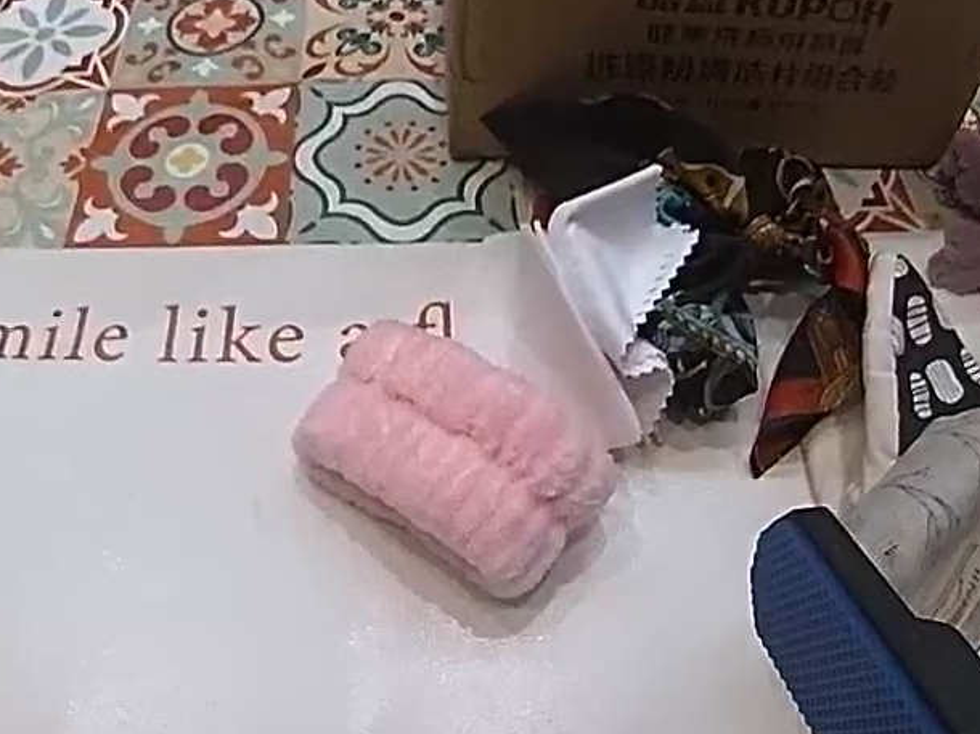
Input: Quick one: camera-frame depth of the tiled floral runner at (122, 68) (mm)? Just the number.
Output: 481
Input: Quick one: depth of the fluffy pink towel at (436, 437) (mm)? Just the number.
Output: 290
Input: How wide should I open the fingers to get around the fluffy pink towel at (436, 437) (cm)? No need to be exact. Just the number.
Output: 6
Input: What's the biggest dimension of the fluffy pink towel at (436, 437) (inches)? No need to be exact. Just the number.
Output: 4
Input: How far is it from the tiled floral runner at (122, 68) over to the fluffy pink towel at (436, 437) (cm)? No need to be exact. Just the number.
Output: 28
